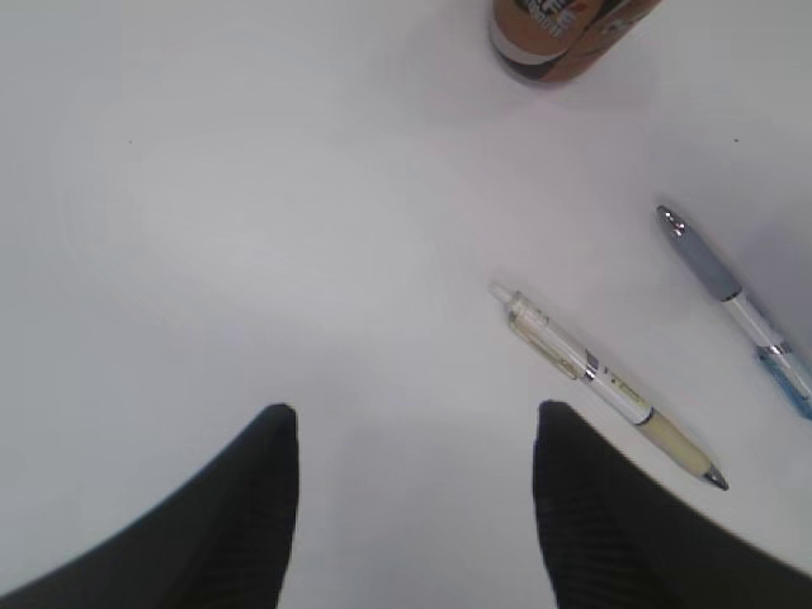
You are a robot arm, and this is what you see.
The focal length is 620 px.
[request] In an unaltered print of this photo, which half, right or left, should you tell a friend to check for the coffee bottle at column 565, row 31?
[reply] right
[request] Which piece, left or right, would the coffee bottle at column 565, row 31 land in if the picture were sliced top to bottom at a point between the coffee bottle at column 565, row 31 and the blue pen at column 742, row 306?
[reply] left
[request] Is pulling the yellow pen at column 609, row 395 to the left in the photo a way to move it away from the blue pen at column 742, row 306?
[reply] yes
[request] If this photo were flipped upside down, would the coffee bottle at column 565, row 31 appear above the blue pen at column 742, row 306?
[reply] no
